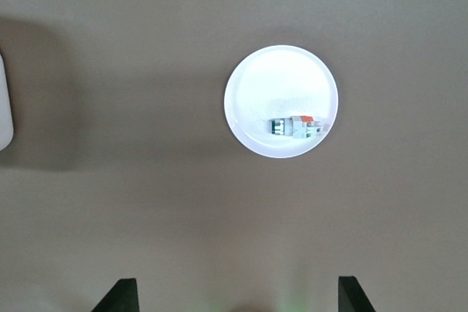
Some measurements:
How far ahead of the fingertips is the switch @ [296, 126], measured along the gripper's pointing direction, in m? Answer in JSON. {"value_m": 0.389}
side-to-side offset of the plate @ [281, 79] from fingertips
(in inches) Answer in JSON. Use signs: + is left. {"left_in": -1.9}
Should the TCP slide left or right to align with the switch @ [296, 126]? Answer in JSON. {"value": "right"}
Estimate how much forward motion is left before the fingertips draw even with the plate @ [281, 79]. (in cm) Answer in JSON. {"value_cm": 40.5}
